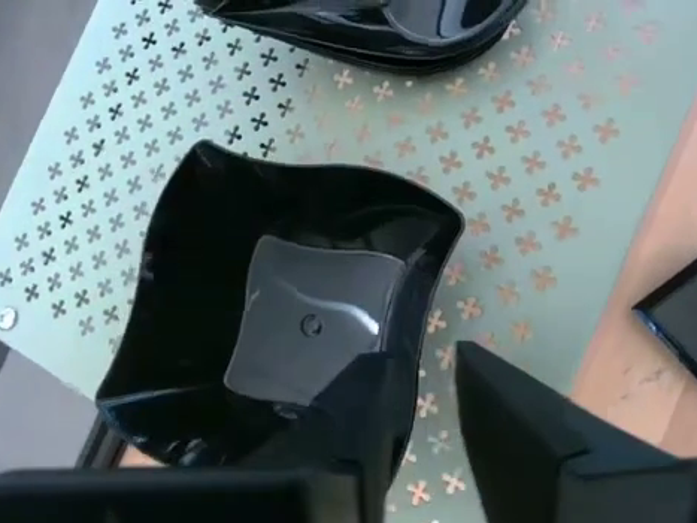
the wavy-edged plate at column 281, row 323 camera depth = 6 inches
